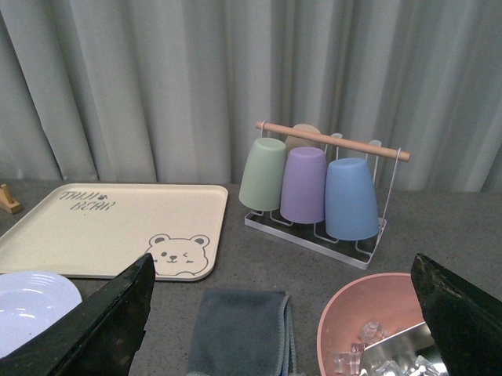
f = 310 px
The planar move that aligns the end effector with the pink bowl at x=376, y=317 is 13 centimetres to the right and 23 centimetres down.
Ignoring sideways offset, the pink bowl is ahead of the fingertips along the gripper's axis by 16 centimetres.
Relative to the gripper, the cup rack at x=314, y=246 is on the right.
